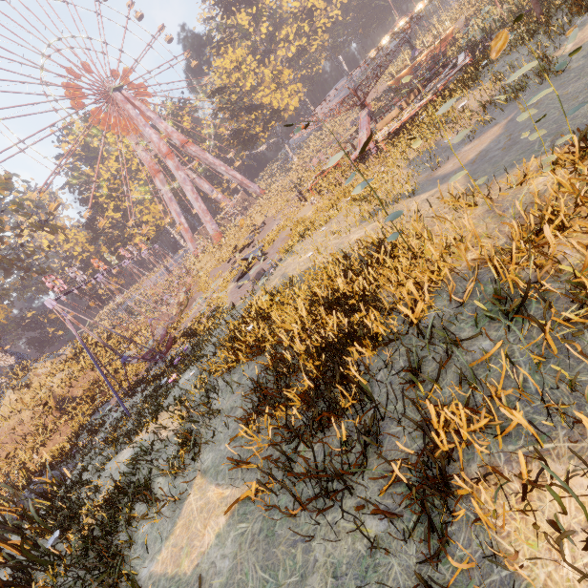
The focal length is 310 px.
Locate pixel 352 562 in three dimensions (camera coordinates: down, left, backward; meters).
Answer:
(2.27, -0.50, -2.63)

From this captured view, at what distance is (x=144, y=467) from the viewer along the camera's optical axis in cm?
644

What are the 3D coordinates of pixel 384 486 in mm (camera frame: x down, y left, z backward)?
(1673, -786, -2695)

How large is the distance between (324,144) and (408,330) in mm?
54587

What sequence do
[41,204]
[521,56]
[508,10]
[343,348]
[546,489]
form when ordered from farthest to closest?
[41,204] → [508,10] → [521,56] → [343,348] → [546,489]

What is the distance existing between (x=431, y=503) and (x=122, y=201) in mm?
63259

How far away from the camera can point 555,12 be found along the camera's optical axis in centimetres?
1022

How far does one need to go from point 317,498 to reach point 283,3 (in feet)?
290

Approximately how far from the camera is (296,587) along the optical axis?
2771mm

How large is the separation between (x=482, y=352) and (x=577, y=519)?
4.77ft

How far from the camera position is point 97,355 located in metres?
24.0

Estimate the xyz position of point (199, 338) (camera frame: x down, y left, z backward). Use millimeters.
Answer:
(2220, 4785, -15355)

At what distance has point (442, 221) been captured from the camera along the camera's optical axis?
5.47 metres

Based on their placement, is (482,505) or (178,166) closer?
(482,505)

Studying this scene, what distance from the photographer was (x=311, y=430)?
3.67 m

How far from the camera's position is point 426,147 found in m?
11.3

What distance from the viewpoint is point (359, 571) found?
255 cm

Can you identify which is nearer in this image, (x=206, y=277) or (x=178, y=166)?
(x=206, y=277)

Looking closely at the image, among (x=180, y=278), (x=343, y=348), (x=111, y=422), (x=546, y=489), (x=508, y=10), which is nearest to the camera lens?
(x=546, y=489)

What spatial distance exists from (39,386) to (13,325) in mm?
43049

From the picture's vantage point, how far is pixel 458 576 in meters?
2.15

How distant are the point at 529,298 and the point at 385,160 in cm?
1355

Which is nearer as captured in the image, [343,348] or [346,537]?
[346,537]
